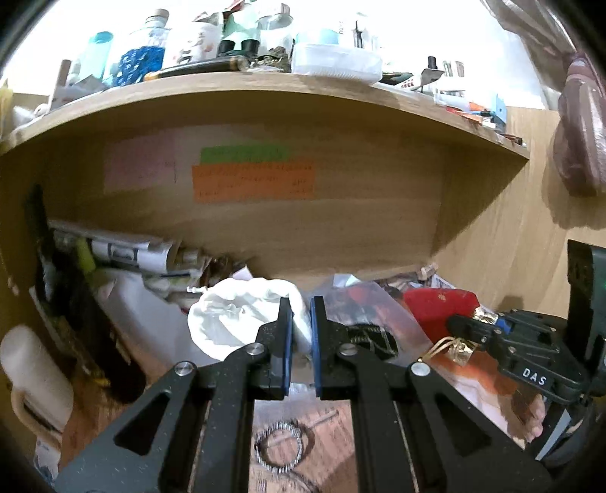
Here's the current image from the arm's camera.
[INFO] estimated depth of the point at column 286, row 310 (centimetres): 10.8
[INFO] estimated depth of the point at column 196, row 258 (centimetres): 33.9
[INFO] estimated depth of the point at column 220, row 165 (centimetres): 34.1
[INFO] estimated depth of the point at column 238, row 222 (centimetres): 38.6
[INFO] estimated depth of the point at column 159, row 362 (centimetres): 23.6
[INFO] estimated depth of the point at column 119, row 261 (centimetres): 22.6
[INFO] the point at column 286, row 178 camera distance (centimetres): 37.8
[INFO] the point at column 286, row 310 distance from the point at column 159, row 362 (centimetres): 25.5
